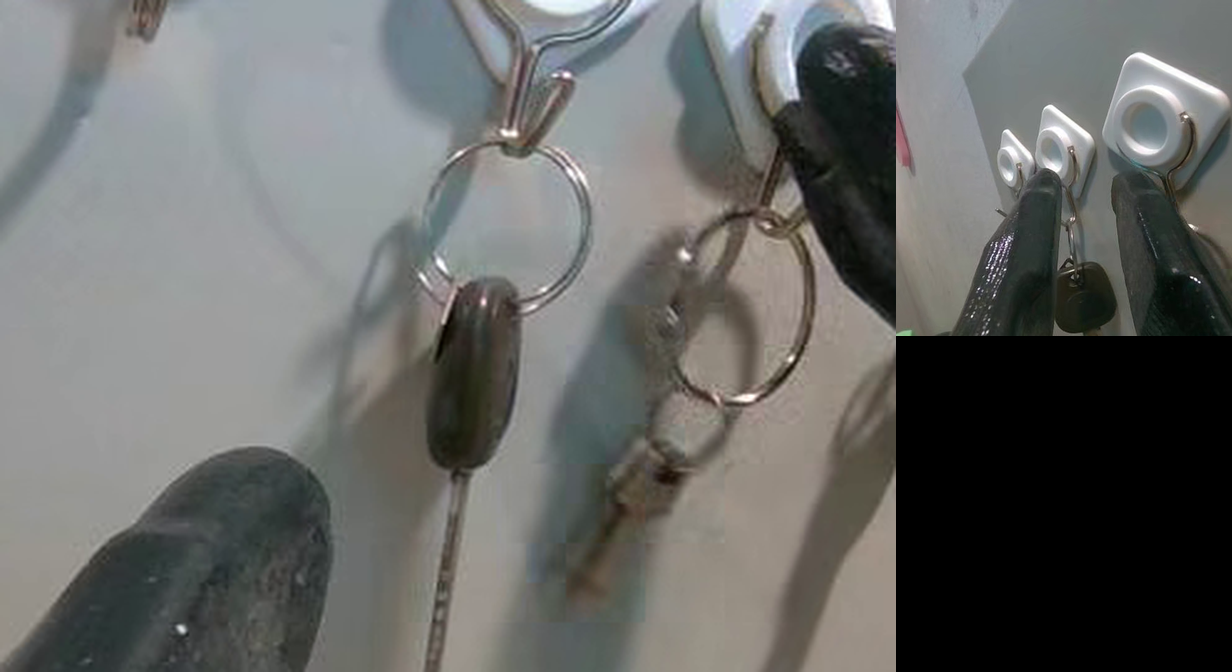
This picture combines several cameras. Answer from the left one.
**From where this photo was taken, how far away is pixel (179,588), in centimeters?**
7.0 centimeters

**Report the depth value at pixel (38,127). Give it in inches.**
6.4 inches

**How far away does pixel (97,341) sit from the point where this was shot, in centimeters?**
17.0 centimeters

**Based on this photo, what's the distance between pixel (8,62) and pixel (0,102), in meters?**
0.006 meters

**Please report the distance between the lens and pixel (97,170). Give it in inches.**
6.5 inches

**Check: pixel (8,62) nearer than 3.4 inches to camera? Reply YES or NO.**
NO

